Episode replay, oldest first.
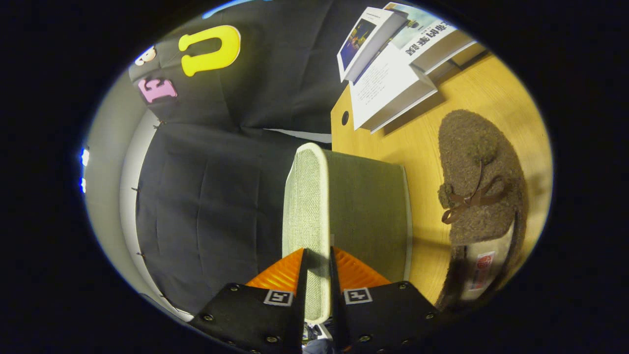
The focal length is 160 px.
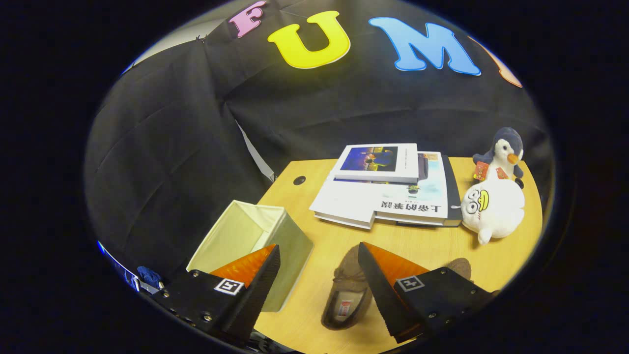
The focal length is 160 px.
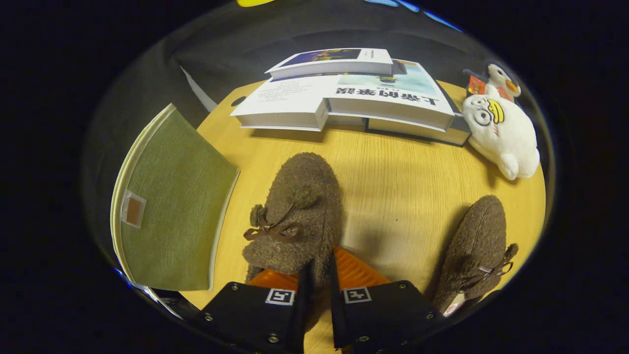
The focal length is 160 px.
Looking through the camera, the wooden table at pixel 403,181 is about 18.7 cm away.
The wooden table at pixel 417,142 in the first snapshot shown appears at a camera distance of 21.9 cm.
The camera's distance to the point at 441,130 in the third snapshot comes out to 15.6 cm.
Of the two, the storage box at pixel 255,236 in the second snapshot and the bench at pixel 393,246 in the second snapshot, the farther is the storage box.
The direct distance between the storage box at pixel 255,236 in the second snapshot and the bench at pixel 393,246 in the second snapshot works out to 40.3 cm.
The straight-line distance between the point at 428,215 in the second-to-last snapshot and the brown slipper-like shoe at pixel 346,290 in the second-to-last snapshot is 23.1 cm.
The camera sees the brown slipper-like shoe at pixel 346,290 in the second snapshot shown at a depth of 22.4 cm.
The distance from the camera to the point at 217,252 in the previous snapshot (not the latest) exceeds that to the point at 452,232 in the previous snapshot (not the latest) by 5.6 cm.
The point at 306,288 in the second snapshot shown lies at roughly 30.3 cm from the camera.
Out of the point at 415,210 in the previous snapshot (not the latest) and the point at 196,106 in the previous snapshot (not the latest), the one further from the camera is the point at 196,106 in the previous snapshot (not the latest).
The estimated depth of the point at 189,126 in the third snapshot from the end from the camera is 79.7 cm.
